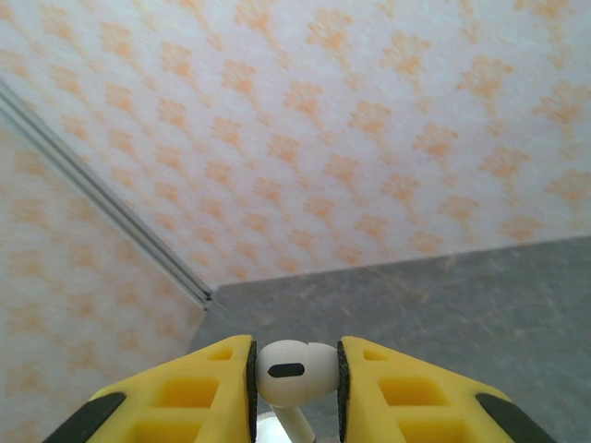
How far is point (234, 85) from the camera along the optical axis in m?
0.51

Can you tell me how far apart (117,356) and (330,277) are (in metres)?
0.46

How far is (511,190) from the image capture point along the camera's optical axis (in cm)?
50.3

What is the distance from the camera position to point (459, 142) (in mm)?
477

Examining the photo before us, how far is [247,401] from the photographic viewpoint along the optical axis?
0.07m

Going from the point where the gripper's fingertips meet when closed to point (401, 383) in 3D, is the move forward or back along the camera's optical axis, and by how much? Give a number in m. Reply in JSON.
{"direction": "back", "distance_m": 0.024}

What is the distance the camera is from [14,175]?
63.9 cm

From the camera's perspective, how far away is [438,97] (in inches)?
17.51

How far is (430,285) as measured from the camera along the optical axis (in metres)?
0.59

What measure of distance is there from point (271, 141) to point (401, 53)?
22.7 centimetres

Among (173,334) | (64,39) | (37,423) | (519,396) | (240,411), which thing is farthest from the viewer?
(173,334)

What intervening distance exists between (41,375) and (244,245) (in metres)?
0.42

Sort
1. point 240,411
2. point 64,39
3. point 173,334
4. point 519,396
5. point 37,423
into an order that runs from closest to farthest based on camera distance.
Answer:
point 240,411
point 519,396
point 64,39
point 37,423
point 173,334

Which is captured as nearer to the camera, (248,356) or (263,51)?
(248,356)

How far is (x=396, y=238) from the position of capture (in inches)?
24.67

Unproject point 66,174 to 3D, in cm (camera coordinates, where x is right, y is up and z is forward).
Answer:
(-46.0, 8.6, 70.9)

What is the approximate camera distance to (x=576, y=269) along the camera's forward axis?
19.27 inches

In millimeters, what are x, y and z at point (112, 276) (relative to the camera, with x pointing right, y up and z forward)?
(-393, -122, 754)

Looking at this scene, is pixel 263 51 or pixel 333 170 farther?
pixel 333 170

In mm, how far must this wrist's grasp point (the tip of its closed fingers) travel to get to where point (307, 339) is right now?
571

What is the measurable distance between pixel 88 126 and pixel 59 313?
346mm

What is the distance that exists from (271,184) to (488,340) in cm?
40.1

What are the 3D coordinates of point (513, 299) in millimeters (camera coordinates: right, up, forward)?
(302, -114, 504)

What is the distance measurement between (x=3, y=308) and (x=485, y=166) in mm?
781

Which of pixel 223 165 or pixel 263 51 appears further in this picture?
pixel 223 165

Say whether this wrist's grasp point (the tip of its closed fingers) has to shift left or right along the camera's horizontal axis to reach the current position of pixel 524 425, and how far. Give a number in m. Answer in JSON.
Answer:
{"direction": "right", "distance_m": 0.034}

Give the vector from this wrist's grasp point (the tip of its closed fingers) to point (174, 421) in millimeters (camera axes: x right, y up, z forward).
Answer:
(-20, 3, -37)
